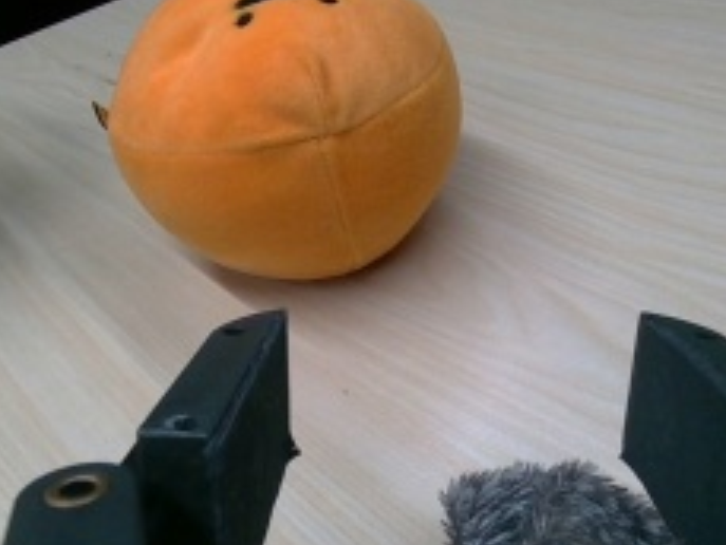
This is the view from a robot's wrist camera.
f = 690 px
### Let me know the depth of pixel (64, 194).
36.2 cm

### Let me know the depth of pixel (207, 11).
22.2 cm

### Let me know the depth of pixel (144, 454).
6.9 cm

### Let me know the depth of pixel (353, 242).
23.6 cm

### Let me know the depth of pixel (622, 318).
22.6 cm

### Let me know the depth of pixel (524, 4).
45.7 cm

